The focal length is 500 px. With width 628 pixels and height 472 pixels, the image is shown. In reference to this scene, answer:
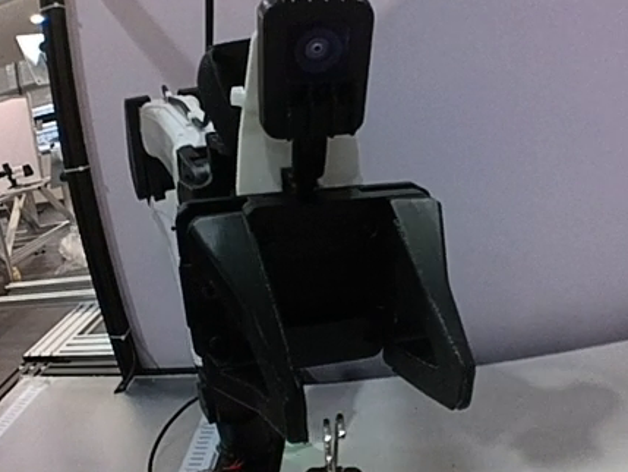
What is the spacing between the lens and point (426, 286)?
15.2cm

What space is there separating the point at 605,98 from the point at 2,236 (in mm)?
4614

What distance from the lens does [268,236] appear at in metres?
0.179

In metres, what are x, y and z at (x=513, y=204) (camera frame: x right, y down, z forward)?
(0.293, -0.046, 0.698)

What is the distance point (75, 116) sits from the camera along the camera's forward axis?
2.307ft

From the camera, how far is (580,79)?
2.095 ft

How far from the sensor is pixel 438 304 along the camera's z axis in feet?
0.481

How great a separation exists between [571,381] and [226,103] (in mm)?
618

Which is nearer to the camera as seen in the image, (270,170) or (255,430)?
(270,170)

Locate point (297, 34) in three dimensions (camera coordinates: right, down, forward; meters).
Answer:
(-0.005, -0.062, 0.146)

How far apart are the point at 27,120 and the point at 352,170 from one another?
519.4 centimetres

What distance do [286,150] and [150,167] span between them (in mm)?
364

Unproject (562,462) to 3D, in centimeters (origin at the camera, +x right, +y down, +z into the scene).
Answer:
(28.0, 25.8, 48.1)

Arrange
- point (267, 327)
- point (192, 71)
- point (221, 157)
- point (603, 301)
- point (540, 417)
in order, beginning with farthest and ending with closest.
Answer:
point (603, 301) > point (192, 71) > point (540, 417) > point (221, 157) > point (267, 327)

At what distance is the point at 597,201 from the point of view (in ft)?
2.254

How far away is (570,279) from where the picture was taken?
0.718 metres

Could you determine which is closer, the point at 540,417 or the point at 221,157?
the point at 221,157

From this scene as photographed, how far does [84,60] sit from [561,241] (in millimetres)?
782

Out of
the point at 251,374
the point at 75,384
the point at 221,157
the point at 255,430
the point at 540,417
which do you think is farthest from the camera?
the point at 75,384

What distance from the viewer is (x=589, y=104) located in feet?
2.128

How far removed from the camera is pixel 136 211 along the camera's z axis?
74.4cm

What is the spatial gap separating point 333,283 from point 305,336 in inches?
0.92
